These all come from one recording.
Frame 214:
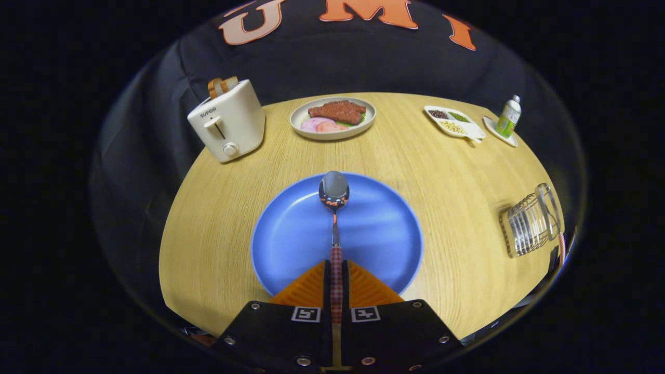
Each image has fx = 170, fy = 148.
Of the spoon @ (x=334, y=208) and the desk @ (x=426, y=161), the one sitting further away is the desk.
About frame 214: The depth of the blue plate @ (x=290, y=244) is 0.211 m.
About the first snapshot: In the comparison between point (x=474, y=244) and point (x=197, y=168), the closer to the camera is point (x=474, y=244).
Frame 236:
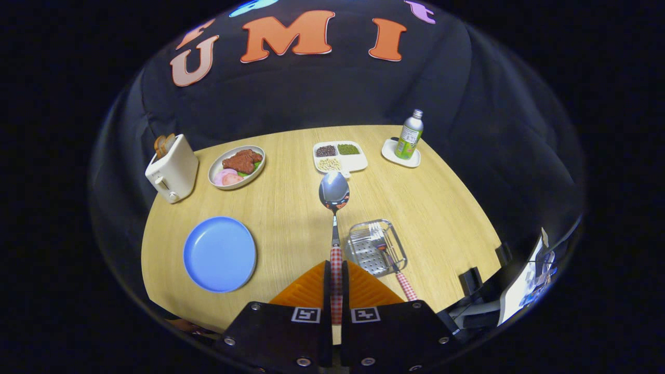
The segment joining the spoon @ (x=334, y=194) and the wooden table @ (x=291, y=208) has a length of 0.219 m.
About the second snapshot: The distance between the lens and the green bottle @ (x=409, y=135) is 0.439 m.
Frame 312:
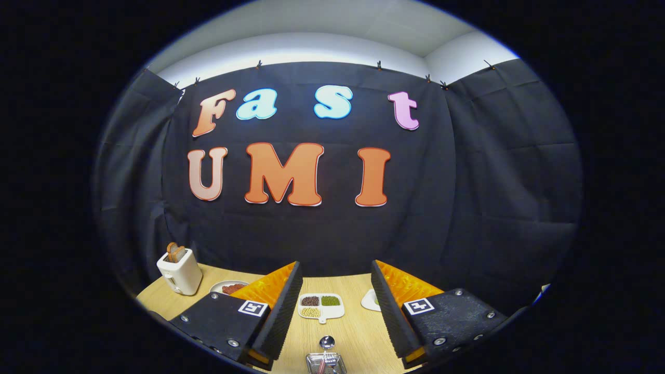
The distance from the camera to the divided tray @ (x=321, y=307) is 0.448 m.
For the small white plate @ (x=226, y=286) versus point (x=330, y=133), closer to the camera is the small white plate @ (x=226, y=286).
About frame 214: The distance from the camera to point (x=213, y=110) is 0.217 m.
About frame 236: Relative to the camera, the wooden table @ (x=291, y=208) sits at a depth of 0.395 m.
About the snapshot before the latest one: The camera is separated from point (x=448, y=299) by 0.233 m.
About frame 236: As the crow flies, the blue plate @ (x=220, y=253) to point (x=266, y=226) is 0.140 m.
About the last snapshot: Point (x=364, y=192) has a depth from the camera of 0.761 m.
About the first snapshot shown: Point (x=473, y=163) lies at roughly 0.265 m from the camera.
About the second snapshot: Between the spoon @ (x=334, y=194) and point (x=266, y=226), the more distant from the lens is point (x=266, y=226).
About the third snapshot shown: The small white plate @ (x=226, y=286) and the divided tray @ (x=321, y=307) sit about 0.384 m from each other.
